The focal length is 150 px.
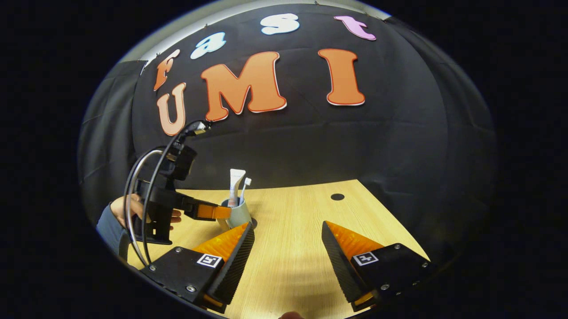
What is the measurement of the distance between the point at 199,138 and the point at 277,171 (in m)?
0.422

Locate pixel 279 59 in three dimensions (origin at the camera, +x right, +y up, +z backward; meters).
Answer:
(-0.019, 0.462, -0.409)

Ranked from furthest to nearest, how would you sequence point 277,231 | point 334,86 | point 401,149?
point 401,149
point 334,86
point 277,231

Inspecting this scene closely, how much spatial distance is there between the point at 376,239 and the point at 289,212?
0.974 ft

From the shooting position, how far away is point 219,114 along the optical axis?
0.529m

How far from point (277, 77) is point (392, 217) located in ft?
2.233

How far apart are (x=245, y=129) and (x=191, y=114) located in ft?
1.016

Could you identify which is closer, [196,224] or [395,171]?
[196,224]

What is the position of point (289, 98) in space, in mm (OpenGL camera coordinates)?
(18, 280, -482)

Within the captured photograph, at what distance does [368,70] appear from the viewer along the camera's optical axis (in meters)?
0.381

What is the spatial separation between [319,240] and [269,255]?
0.134m

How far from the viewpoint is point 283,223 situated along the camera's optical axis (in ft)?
1.316

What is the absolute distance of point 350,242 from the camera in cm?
9.4

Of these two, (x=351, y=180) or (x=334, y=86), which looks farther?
(x=351, y=180)

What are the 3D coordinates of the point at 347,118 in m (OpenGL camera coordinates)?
(0.245, 0.203, -0.493)

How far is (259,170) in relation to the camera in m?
0.636

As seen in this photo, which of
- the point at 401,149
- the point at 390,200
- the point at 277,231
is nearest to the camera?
the point at 277,231

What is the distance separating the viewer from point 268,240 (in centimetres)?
33.0

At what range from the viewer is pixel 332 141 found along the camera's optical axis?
0.545 metres

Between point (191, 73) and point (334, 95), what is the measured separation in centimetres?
67.6

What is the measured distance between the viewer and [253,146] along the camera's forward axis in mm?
586

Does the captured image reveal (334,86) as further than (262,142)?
No

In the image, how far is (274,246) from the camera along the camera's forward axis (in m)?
0.307
